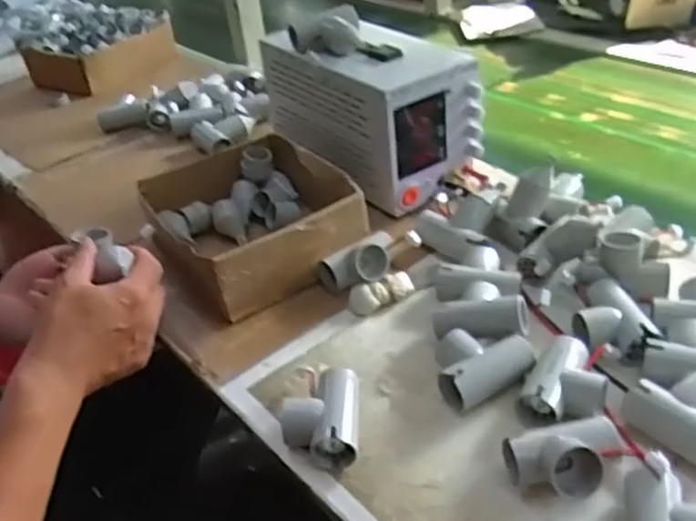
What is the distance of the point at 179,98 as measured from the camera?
3.420 ft

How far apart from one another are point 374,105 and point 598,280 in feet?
0.94

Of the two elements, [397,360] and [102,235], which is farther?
[102,235]

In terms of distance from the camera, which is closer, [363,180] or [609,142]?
[363,180]

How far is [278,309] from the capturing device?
0.67 metres

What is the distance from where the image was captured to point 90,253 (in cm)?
60.5

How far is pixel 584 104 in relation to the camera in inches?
39.33

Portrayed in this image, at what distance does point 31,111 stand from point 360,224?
84.8 centimetres

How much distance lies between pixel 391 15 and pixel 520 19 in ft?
1.21

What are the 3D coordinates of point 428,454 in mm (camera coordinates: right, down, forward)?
(60, 144, 514)

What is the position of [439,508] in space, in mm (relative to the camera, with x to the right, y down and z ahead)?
(63, 171, 476)

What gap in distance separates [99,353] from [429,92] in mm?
404

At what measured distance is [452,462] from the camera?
0.51 metres

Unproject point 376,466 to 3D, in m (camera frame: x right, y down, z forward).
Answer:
(0.021, 0.153, 0.514)

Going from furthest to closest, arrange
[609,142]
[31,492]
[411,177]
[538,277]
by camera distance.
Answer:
[609,142] > [411,177] > [538,277] > [31,492]

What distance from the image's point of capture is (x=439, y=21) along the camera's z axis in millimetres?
1410

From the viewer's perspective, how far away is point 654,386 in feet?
1.62

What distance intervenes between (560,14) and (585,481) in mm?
1069

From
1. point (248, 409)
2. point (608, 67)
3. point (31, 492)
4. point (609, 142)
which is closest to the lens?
point (31, 492)

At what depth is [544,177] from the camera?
69.4 cm

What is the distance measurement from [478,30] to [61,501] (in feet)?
3.35

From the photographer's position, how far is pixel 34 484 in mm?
489

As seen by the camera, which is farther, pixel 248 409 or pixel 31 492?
pixel 248 409
